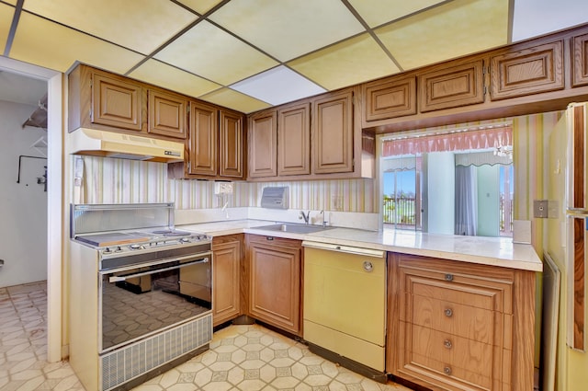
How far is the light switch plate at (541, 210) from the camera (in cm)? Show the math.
Edges: (540, 199), (540, 218)
True size ≈ 13.1 cm
Size in the image = 218 - 199 = 19 px
Focal length ≈ 270 px
Depth = focal length · true size / size in the image = 270 · 13.1 / 19 = 186.2 cm
